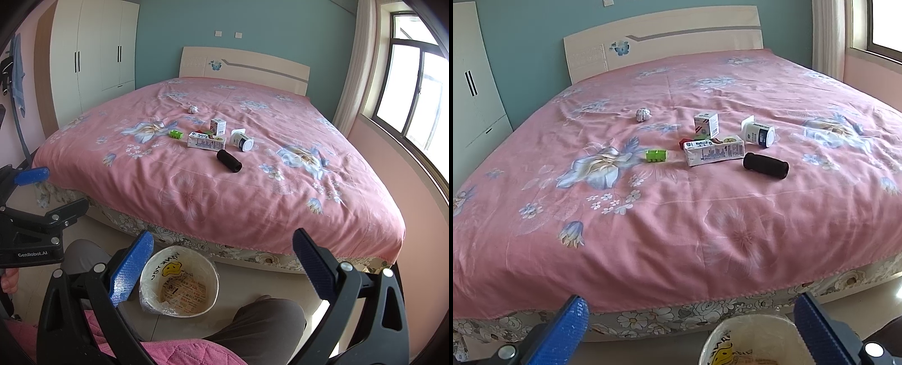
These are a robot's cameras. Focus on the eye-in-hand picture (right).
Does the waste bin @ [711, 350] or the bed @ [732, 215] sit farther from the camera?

The waste bin

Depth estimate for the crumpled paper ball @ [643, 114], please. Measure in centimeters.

81.1 cm

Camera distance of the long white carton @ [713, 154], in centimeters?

52.0 cm

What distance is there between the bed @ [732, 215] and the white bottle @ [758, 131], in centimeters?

22.9 cm

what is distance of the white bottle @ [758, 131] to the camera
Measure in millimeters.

539 mm

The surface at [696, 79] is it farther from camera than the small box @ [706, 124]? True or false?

True

